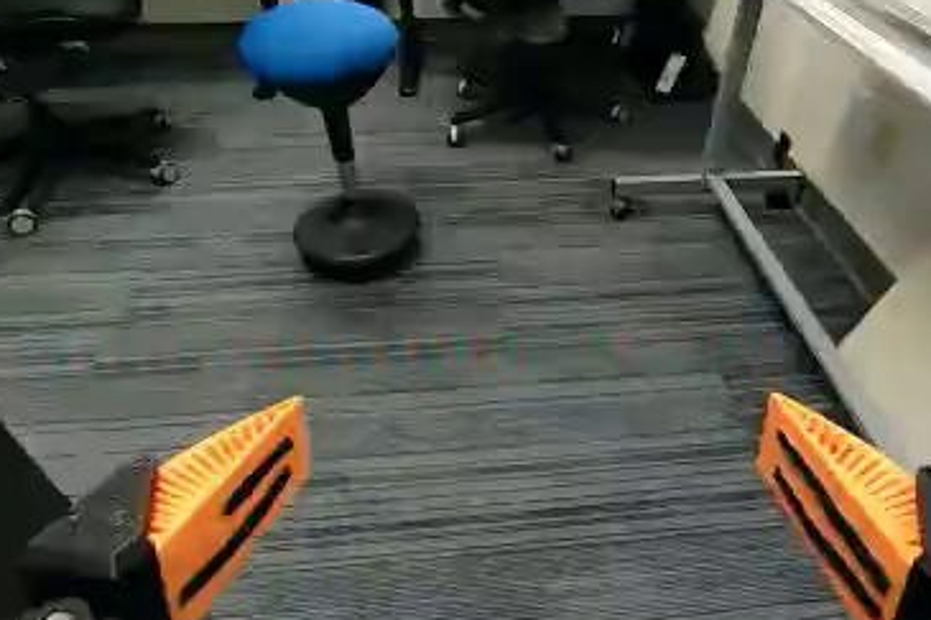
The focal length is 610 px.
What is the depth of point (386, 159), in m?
1.959
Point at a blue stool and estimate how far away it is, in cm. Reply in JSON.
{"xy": [320, 52], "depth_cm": 115.0}
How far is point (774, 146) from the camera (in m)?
1.905
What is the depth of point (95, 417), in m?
1.193
